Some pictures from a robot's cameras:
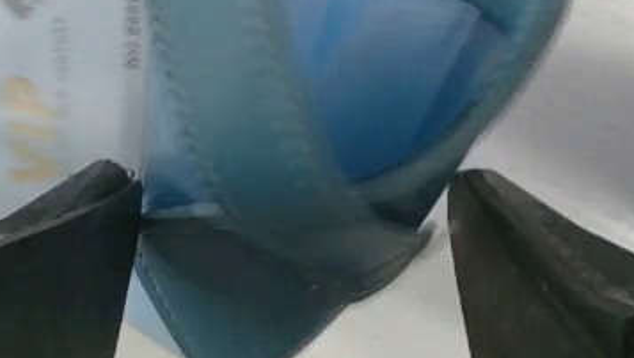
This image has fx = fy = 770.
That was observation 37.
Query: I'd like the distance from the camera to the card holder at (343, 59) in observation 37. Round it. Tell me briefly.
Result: Looks like 12 cm.
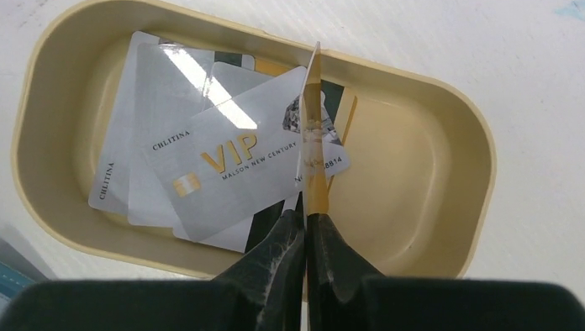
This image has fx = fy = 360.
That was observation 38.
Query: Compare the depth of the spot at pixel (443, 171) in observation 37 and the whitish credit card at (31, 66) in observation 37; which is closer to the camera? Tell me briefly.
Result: The spot at pixel (443, 171) in observation 37 is in front.
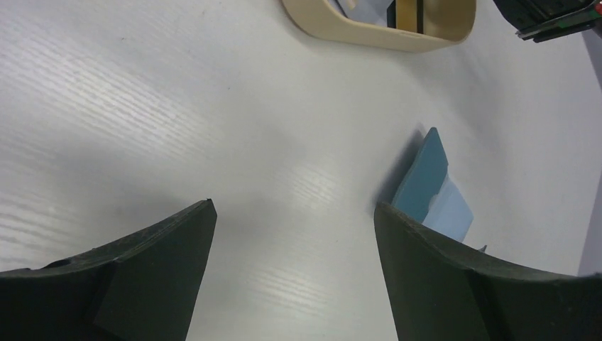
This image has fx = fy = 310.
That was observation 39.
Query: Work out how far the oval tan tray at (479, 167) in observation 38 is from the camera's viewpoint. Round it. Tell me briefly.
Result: I'd estimate 17 cm.
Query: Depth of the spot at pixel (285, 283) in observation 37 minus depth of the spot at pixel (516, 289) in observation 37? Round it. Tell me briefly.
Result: The spot at pixel (285, 283) in observation 37 sits 2 cm further back.
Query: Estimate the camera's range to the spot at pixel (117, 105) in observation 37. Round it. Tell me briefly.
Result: Roughly 16 cm.
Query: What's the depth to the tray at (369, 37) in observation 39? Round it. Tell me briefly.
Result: It's 23 cm away.
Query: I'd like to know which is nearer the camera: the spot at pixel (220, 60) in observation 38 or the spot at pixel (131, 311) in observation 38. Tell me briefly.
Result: The spot at pixel (131, 311) in observation 38 is nearer the lens.
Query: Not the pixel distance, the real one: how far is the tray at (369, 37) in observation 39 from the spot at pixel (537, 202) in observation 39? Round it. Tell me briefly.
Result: Around 47 cm.
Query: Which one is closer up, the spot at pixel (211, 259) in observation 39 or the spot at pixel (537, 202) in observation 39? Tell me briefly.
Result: It's the spot at pixel (211, 259) in observation 39.
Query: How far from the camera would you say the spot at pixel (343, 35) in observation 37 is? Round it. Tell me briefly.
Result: 12 cm, roughly.
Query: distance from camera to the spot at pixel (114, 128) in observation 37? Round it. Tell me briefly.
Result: Approximately 16 cm.
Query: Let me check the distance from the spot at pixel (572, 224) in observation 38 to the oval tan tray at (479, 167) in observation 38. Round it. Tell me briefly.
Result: They're about 8 cm apart.
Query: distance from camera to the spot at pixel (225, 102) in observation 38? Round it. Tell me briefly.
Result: Close to 18 cm.
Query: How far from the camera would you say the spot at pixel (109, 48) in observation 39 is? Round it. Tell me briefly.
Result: 16 cm, roughly.
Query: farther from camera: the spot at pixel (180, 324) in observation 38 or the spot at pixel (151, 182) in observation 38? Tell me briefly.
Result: Farther: the spot at pixel (151, 182) in observation 38
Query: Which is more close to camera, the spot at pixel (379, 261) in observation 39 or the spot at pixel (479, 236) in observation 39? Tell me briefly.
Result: The spot at pixel (379, 261) in observation 39 is in front.
